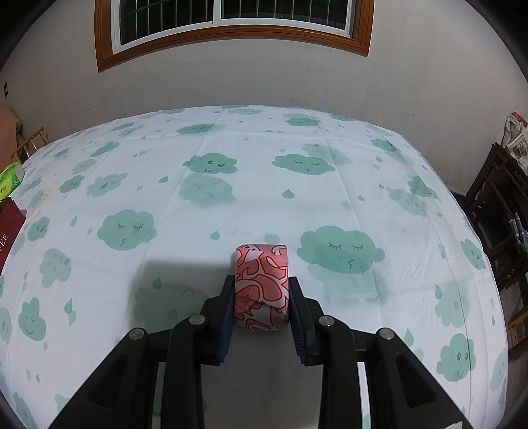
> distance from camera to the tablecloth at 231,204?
Estimated at 7.1 inches.
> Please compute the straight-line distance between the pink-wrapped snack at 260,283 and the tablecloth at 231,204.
Close to 3.7 inches.
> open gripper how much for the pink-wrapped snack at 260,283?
Around 1.1 inches across.
